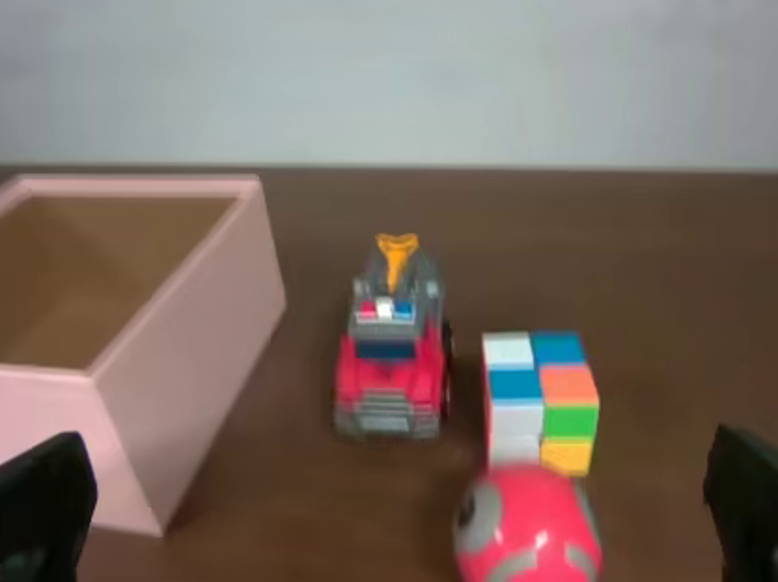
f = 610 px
Q: Looking at this photo directly, which side of the picture is the multicoloured cube seen at (541, 387) on, left or right?
A: right
Q: If x were measured rightward from the left edge, which of the red ball and the image centre would have the higher x, the centre or the object?
A: the object
Q: Want the red ball closer to the image centre? Push it from which side, left or right?
A: right
Q: Suppose the car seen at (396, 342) stays put and the multicoloured cube seen at (541, 387) gets nudged away from it. Seen from the camera, does the multicoloured cube seen at (541, 387) slide left or right?
A: right
